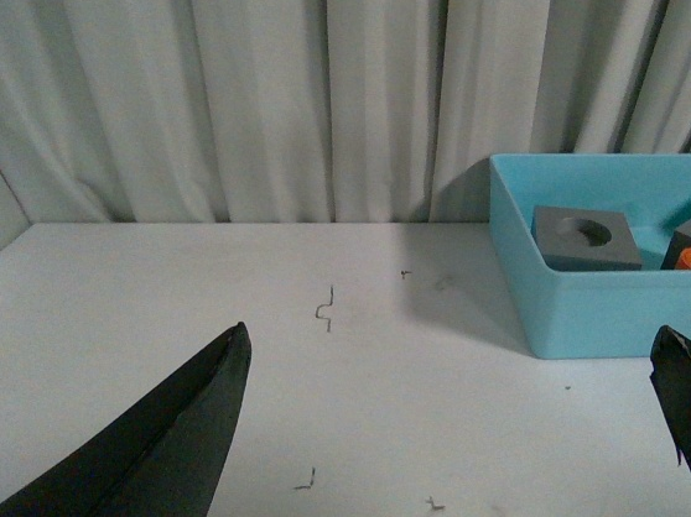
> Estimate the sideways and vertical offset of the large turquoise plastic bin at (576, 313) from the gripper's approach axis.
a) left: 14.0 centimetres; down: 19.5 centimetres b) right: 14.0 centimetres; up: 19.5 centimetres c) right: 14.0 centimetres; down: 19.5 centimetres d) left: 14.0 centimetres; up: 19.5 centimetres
c) right: 14.0 centimetres; down: 19.5 centimetres
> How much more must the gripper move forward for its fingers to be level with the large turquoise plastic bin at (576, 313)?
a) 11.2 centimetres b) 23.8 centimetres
b) 23.8 centimetres
